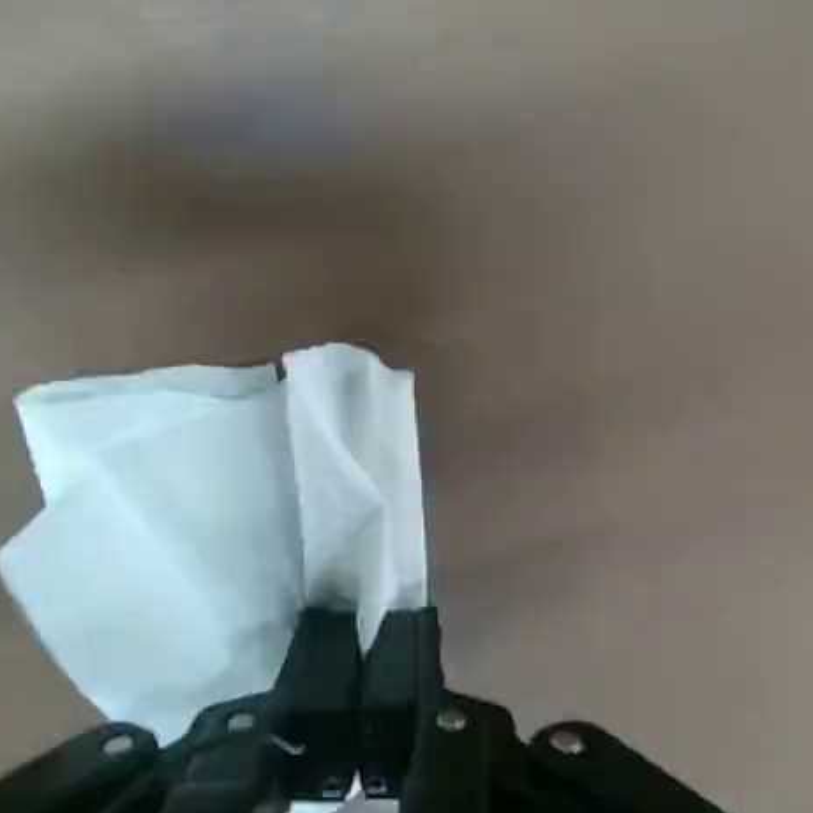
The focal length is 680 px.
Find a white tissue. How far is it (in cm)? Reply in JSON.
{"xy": [221, 498], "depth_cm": 15.2}
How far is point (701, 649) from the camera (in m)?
0.20
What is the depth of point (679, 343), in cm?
15.7
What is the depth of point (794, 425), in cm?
17.1
